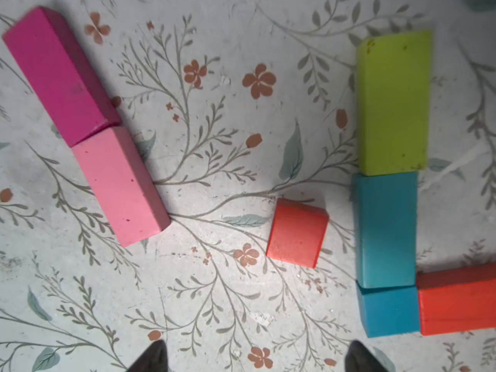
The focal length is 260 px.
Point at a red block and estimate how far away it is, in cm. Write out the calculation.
Position in the image: (301, 221)
Edges: (272, 227), (323, 239)
Span in the image = √((323 − 272)² + (239 − 227)²) = 52 px
True span ≈ 2.9 cm
Depth = focal length × true span / span in the image = 260 × 2.9 / 52 = 14.5 cm
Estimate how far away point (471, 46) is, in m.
0.128
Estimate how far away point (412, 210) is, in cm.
13.5
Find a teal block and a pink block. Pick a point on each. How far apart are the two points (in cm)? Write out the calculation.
Teal block: at (386, 196), depth ≈ 13.4 cm
Pink block: at (118, 176), depth ≈ 14.5 cm
Gap across the image ≈ 14.4 cm
Depth gap = 14.5 − 13.4 = 1.1 cm
Total distance = √(gap across the image² + depth gap²) = √(14.4² + 1.1²) = 14.4 cm
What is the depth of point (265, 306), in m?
0.173
